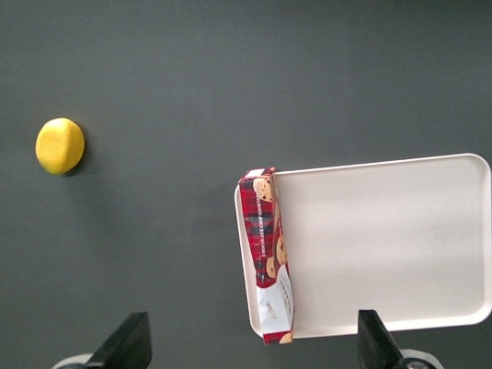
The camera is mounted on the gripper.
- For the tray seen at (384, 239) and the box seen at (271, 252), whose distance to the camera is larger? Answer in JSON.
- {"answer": "tray"}
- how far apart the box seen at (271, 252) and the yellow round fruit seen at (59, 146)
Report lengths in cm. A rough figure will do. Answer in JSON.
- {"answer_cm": 33}
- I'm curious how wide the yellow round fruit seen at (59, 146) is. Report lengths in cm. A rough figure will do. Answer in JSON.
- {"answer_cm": 8}
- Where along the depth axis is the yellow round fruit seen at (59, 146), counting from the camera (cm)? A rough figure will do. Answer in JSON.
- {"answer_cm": 50}
